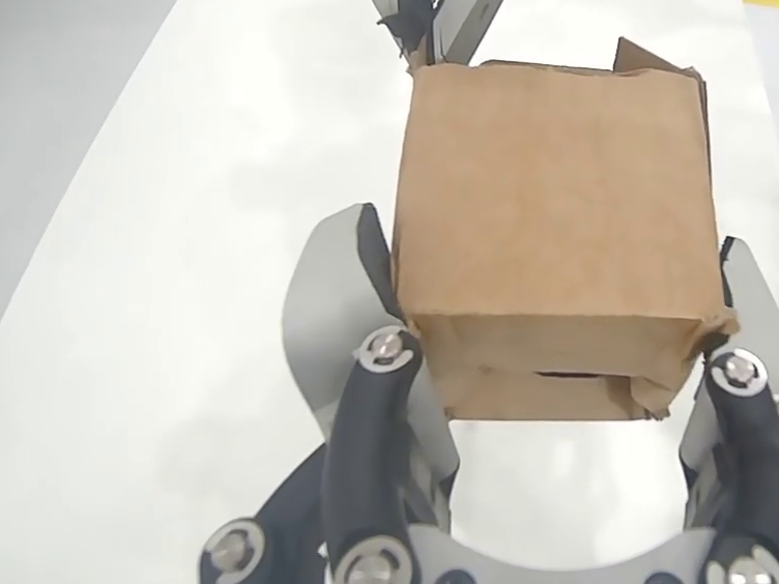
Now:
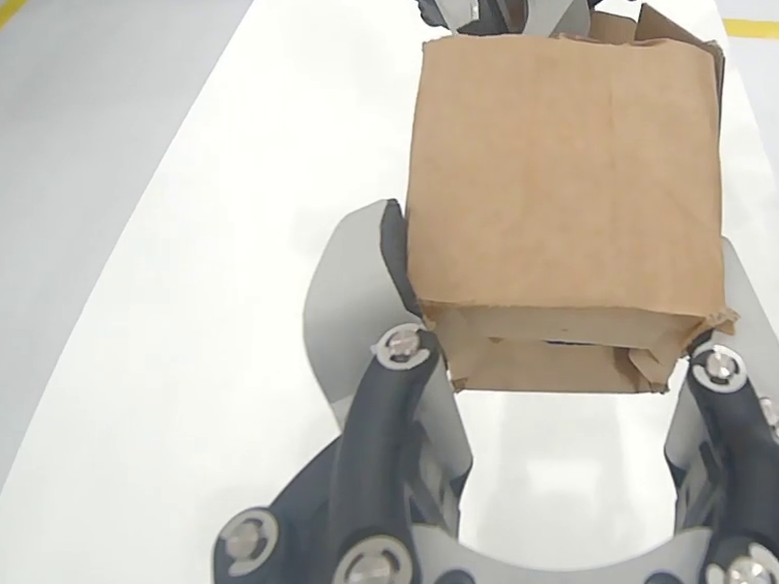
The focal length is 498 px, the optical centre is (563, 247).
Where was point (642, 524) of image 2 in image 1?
[629, 520]
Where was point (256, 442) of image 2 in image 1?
[222, 419]
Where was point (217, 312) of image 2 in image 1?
[179, 273]
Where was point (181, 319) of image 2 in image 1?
[140, 279]
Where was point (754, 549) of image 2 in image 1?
on the gripper
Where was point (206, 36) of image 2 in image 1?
out of view
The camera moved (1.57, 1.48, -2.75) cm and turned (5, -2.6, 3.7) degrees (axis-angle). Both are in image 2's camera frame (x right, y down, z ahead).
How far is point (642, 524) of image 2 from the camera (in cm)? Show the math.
Same point in image 1: (629, 520)
Lens distortion: small
With the camera's turn undone = (629, 520) rotated by (-5, 2.6, -3.7) degrees = (676, 576)
Shift in y = 576 - 524 = 52 px
Pixels from centre = 576 - 247 = 329 px
Depth = (focal length * move down - pixels from centre * move ahead) / shift = (498 * 1.48 - 329 * (-2.75)) / 52 = (737.04 - (-904.75)) / 52 = 1641.79 / 52 = 31.6 cm
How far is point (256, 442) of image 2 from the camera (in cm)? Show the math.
Same point in image 1: (222, 419)
Lens distortion: too large to triangulate
Depth: about 32.6 cm
